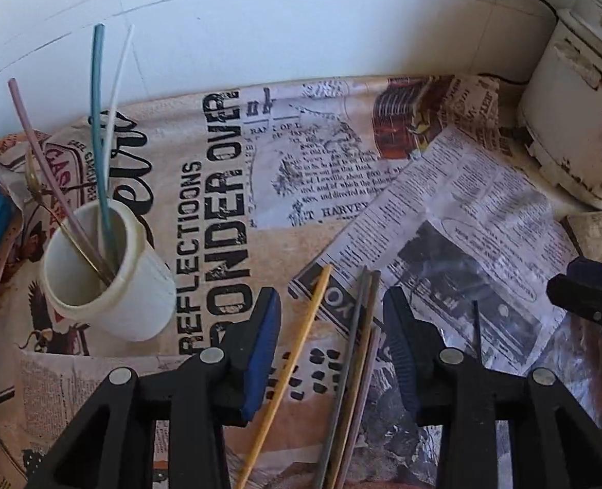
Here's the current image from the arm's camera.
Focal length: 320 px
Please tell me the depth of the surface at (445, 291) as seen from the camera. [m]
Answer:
About 0.268 m from the camera.
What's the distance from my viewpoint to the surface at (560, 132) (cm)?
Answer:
The depth is 27.7 cm.
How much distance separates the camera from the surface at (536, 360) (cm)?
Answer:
Close to 23.0 cm.
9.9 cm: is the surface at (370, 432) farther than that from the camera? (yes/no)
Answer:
Yes.
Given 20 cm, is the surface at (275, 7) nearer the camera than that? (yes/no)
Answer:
No.
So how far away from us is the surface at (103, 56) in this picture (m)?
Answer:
I'd say 0.256 m.
